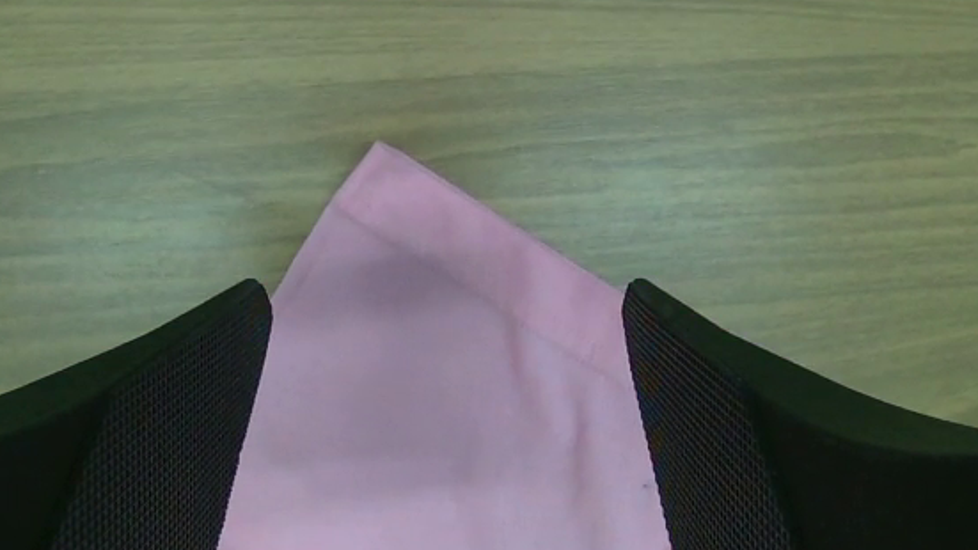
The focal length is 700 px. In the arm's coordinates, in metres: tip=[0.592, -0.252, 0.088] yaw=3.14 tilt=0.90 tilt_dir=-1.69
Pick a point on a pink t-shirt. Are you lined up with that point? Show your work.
Pink t-shirt: pixel (444, 471)
Where the gripper would land if it went straight down: (421, 274)
Gap right in the image ≈ 0.007 m
Gap up in the image ≈ -0.060 m
Image right, in the arm's axes = (cos(yaw), sin(yaw)) = (cos(3.14), sin(3.14)) = (-1.000, 0.002)
Image up, in the arm's axes = (-sin(yaw), cos(yaw)) = (-0.002, -1.000)
Move = gap right × image right + gap up × image up = 0.007 × (-1.000, 0.002) + (-0.060) × (-0.002, -1.000) = (-0.007, 0.060) m
New position = tip + move = (0.592, -0.252) + (-0.007, 0.060) = (0.585, -0.192) m
Distance to move = √((-0.007)² + 0.060²) = 0.060 m
Lined up (within 0.02 m)? 0.060 ≥ 0.02, so no
